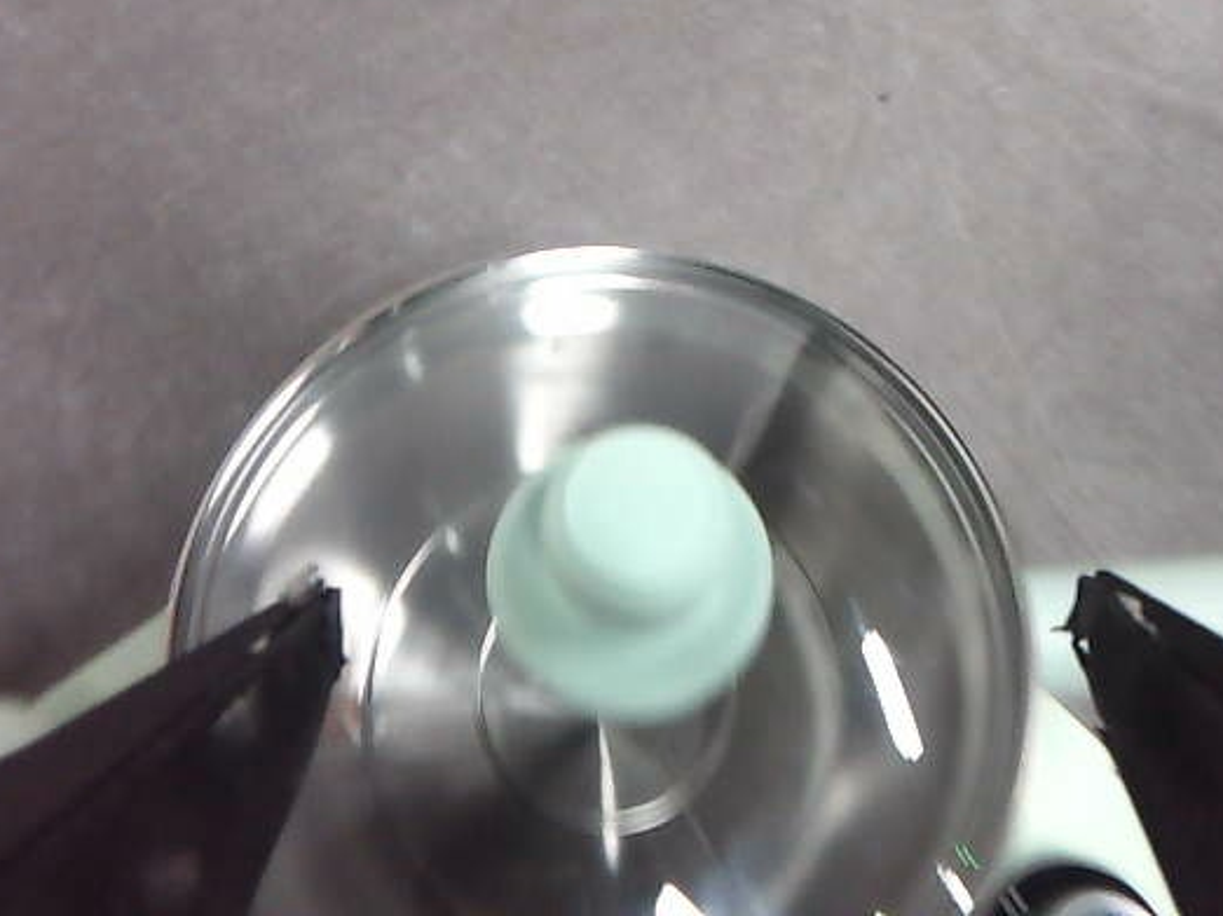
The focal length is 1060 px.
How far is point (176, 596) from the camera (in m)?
0.191
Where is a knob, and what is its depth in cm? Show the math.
Position in the image: (629, 568)
Edge pixels: (534, 678), (735, 478)
Size in the image = √((735 − 534)² + (678 − 478)²) = 284 px
True size ≈ 4.7 cm
Depth = focal length × true size ÷ size in the image = 1060 × 4.7 ÷ 284 = 17.5 cm
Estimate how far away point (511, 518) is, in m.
0.186
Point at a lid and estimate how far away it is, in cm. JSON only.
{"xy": [882, 497], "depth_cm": 23.0}
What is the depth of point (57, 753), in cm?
8.5
